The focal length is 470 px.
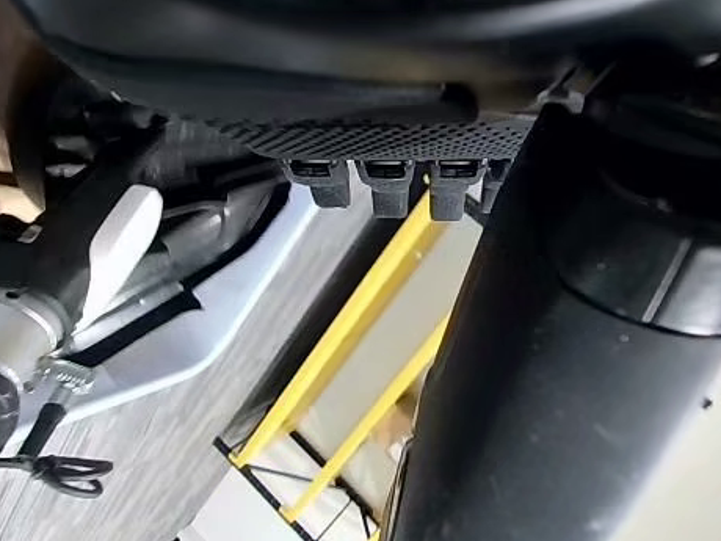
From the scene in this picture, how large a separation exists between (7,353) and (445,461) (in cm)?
27.8

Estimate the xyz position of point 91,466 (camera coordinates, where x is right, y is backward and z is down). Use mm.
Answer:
(-173, -346, 127)

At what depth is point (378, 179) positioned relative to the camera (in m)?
0.126

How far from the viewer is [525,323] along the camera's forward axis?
62mm

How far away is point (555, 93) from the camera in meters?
0.055

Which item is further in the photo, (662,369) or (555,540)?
(555,540)

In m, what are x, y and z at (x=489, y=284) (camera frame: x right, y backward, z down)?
(0.019, -0.066, 0.002)

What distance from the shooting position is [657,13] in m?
0.041

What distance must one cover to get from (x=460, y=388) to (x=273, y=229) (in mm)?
531

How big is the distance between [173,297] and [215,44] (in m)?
0.560

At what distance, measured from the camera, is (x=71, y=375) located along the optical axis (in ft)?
1.072

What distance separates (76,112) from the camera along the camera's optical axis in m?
0.344

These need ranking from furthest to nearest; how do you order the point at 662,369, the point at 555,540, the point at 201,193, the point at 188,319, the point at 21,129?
the point at 188,319 > the point at 201,193 > the point at 21,129 > the point at 555,540 > the point at 662,369

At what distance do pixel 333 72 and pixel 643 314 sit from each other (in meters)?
0.047

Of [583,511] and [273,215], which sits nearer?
[583,511]

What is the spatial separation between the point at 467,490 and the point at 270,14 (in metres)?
0.076

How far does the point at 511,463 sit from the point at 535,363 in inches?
0.80

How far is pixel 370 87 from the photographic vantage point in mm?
57

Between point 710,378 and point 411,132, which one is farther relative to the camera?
point 411,132

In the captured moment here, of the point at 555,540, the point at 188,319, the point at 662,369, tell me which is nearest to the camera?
the point at 662,369

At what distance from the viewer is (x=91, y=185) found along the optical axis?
1.135ft

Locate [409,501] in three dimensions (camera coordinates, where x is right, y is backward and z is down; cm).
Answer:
(1.0, -9.4, 4.5)

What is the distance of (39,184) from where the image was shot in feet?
1.175
